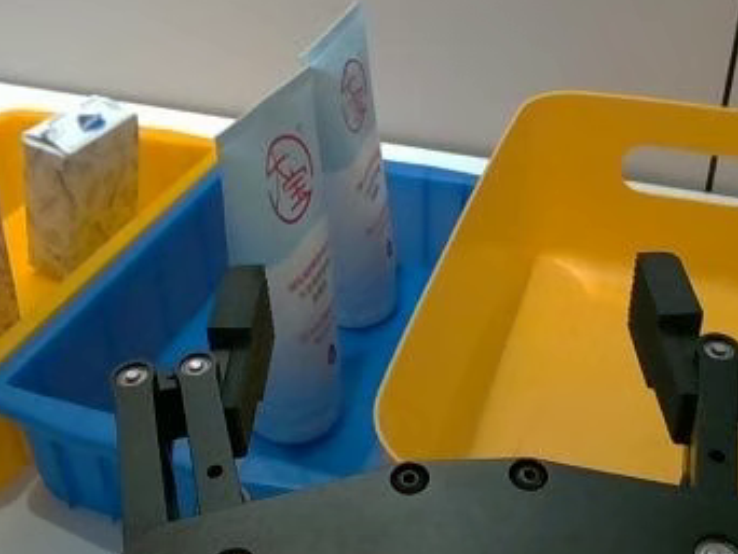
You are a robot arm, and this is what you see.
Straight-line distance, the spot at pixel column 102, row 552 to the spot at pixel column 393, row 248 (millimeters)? About 200 mm.
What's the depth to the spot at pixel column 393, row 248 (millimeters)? Estimated at 459 mm.
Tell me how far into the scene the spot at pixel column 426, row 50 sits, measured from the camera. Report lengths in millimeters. Close to 590 mm.
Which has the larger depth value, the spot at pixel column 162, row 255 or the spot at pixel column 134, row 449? That would be the spot at pixel column 162, row 255.
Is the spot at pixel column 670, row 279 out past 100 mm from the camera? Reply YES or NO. YES
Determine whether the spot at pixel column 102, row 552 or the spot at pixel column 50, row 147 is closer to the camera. Should be the spot at pixel column 102, row 552.
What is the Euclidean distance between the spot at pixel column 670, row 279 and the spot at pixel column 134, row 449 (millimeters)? Looks like 106 mm.
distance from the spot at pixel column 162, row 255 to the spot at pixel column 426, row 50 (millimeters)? About 255 mm.
